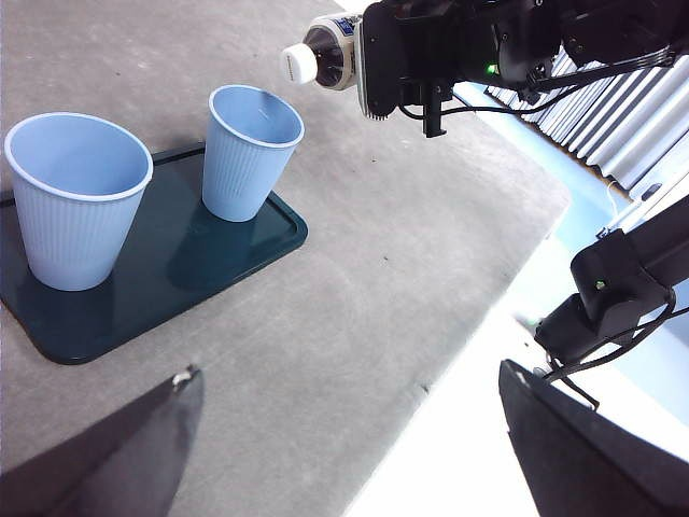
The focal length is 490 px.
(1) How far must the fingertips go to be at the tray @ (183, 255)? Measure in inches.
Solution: 13.3 inches.
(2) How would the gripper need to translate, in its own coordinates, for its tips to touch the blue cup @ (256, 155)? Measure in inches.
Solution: Left: 3.2 inches, up: 0.4 inches and forward: 12.2 inches.
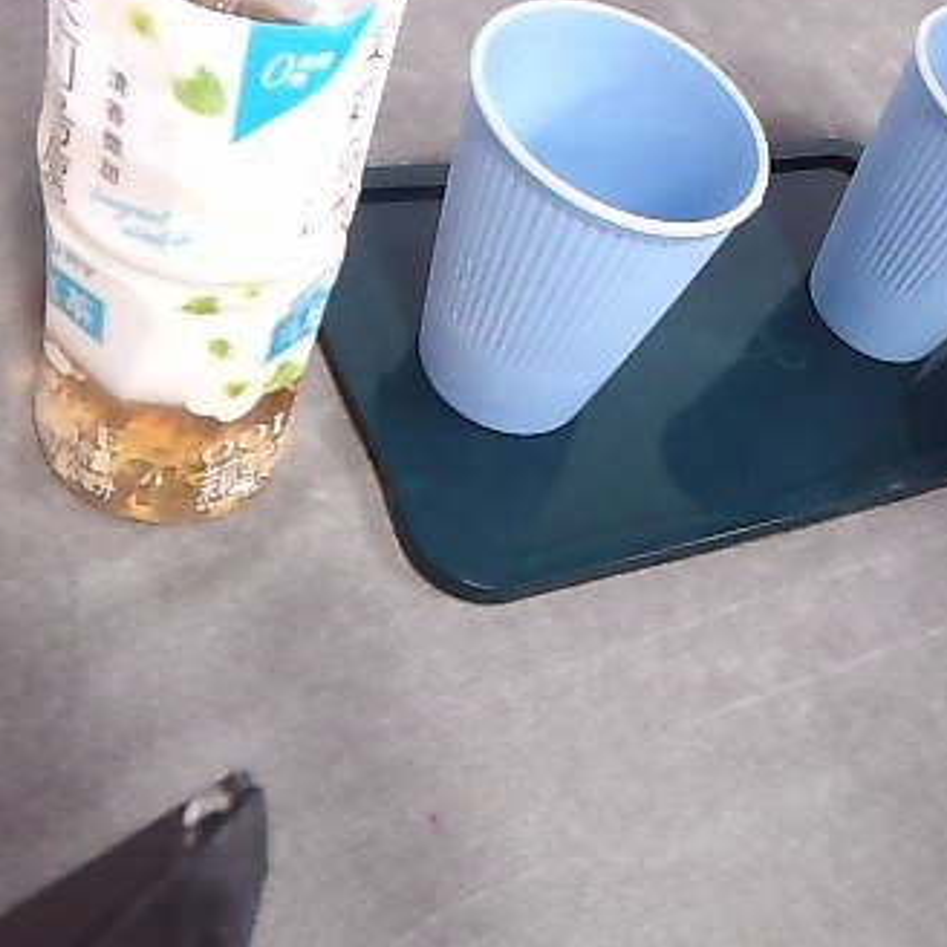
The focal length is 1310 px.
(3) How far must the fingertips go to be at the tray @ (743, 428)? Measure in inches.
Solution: 12.8 inches.
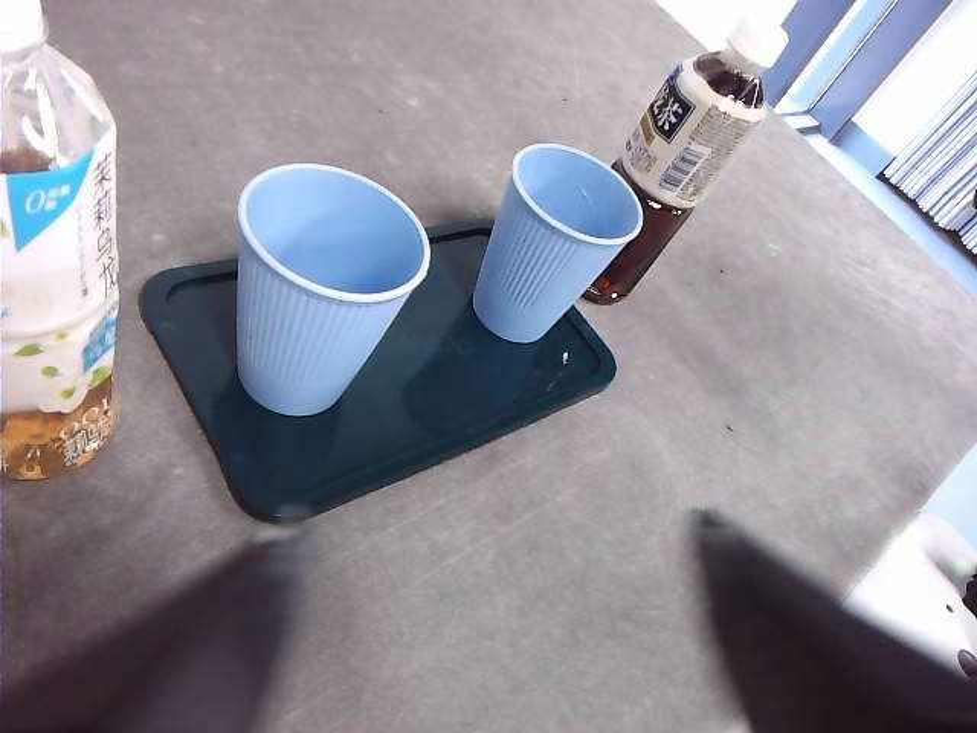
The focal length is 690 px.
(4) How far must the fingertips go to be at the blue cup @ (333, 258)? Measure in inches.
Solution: 10.1 inches.
